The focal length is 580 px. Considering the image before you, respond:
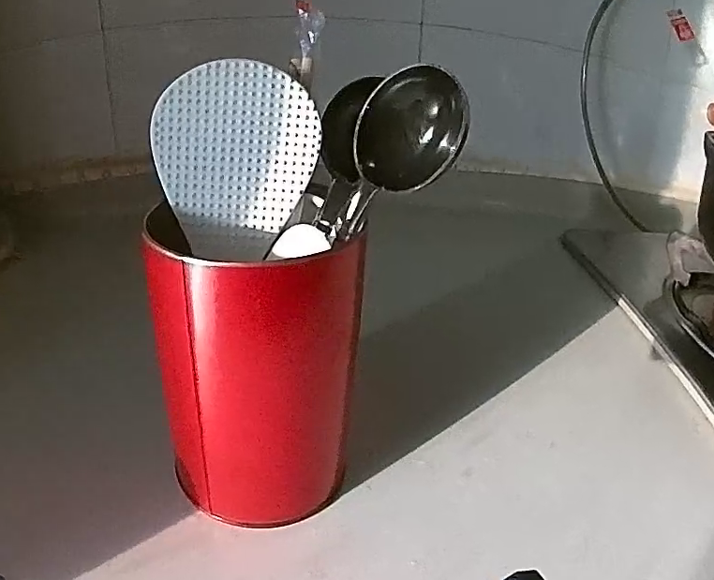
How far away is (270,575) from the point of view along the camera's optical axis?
0.752 ft

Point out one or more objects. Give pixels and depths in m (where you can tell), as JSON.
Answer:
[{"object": "red utensil holder", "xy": [264, 376], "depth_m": 0.215}, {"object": "small white spoon", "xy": [300, 242], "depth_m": 0.228}, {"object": "pale dotted rice paddle", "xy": [235, 146]}]

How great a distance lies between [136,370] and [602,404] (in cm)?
30.4

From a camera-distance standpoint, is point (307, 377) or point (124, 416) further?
point (124, 416)

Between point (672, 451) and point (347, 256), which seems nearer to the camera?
point (347, 256)

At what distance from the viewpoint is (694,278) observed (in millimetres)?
476

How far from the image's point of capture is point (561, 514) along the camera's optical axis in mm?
270

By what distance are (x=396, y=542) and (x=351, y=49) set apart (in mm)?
426

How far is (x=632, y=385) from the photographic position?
370 mm

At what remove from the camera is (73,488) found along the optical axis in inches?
10.19

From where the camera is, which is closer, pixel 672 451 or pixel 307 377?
pixel 307 377

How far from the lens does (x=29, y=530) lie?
231 millimetres

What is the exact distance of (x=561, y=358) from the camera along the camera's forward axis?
1.279 ft

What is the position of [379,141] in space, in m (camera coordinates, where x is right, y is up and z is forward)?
(0.011, 0.063, 0.238)

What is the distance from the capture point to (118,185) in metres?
0.521

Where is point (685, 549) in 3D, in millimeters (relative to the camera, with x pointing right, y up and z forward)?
(181, -123, 248)

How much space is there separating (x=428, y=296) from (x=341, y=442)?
7.90 inches

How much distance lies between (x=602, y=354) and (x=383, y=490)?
0.217 metres
